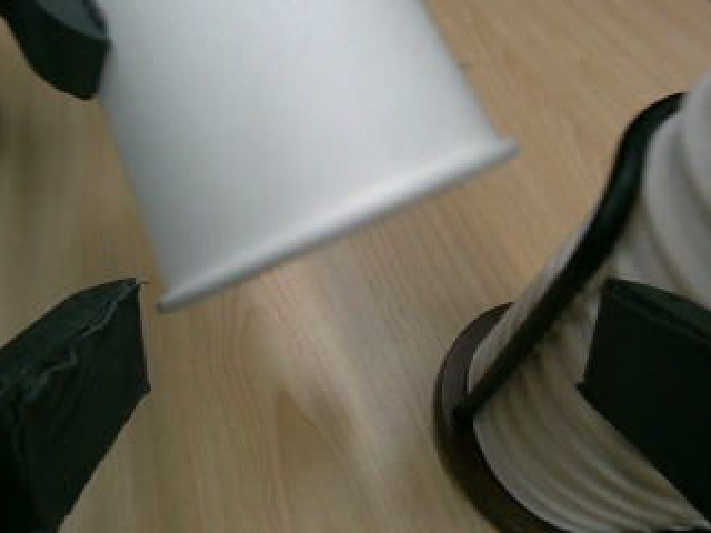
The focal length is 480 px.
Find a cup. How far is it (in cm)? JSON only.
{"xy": [296, 134], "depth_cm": 7.6}
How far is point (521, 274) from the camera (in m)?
0.246
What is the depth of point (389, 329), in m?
0.222
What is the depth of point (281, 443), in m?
0.189
